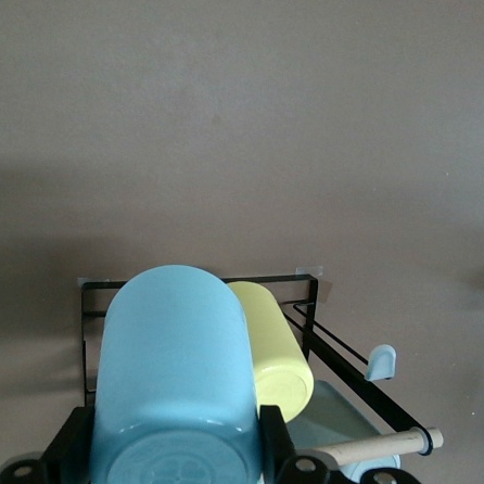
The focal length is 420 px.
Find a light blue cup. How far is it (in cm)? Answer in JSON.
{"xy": [175, 455], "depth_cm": 12.6}
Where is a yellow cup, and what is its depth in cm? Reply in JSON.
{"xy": [283, 379], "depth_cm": 26.1}
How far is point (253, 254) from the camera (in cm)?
41.1
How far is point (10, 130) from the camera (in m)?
0.318
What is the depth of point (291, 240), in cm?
41.9
